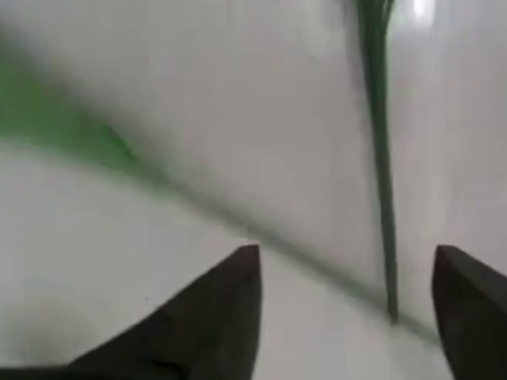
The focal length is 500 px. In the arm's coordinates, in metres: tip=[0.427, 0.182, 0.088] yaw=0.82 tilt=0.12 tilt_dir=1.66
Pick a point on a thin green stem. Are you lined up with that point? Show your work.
Thin green stem: at (382, 136)
Going straight down, the gripper lands at: (313, 173)
Error right in the image ~ 0.025 m
Error up in the image ~ 0.014 m
Image right, in the arm's axes = (cos(yaw), sin(yaw)) = (cos(0.82), sin(0.82)) = (0.682, 0.731)
Image up, in the arm's axes = (-sin(yaw), cos(yaw)) = (-0.731, 0.682)
Move = error right * image right + error up * image up = 0.025 * (0.682, 0.731) + 0.014 * (-0.731, 0.682) = (0.007, 0.028) m
New position = tip + move = (0.427, 0.182) + (0.007, 0.028) = (0.434, 0.210) m
Length of the move = sqrt(0.007**2 + 0.028**2) = 0.029 m
Lined up (within 0.02 m)? 0.029 >= 0.02, so no
